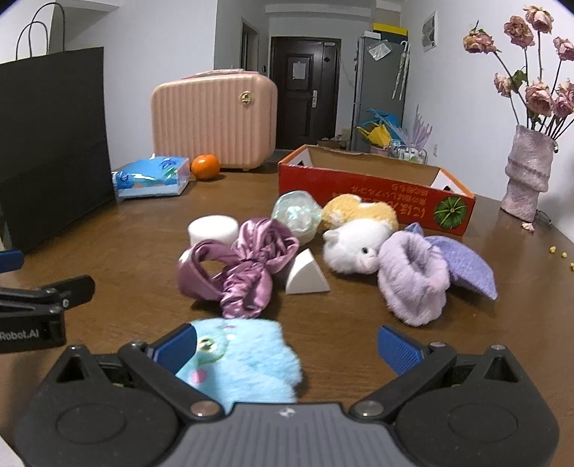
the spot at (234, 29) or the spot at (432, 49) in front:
the spot at (432, 49)
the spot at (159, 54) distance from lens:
239.1 centimeters
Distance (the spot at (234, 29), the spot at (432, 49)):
227.0 centimeters
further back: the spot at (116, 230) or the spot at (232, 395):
the spot at (116, 230)
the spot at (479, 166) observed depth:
115.1 centimeters
